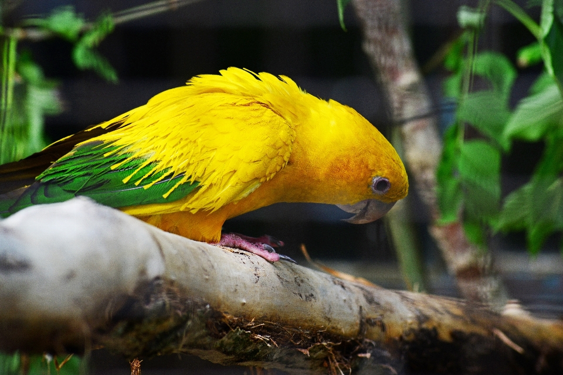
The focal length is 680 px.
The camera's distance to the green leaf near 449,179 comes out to 41.8 cm.
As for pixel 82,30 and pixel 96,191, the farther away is pixel 82,30.
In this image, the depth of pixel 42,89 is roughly 45.7 cm.
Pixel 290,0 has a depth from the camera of 43.9 cm.
